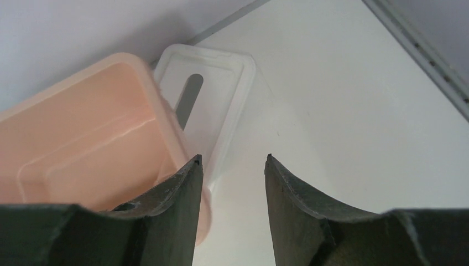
**quick check: the pink bin at (92, 138) left or right of the tool tip**
Left

**How far forward is the pink bin at (92, 138), measured from the fingertips along where the gripper points, in m?**
0.146 m

